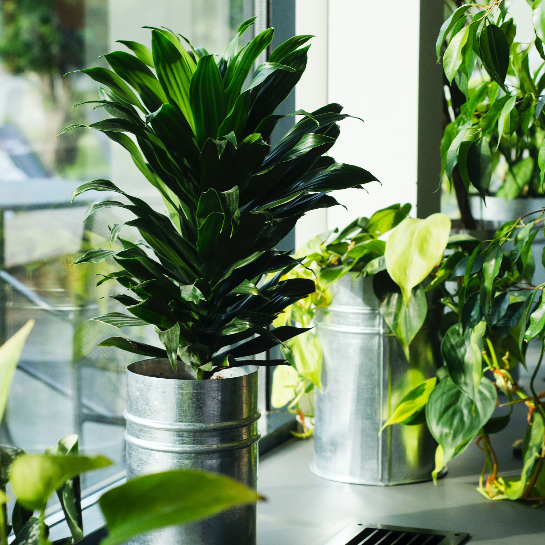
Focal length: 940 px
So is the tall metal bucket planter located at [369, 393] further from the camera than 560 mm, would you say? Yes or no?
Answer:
Yes.
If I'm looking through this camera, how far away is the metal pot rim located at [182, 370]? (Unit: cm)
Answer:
That's 97.1 cm.
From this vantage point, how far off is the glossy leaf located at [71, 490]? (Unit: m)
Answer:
Around 0.818 m.
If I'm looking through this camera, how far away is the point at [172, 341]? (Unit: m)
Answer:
Roughly 0.847 m.
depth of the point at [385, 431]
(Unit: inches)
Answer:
48.7 in, roughly.
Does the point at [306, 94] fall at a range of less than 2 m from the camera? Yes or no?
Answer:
Yes.
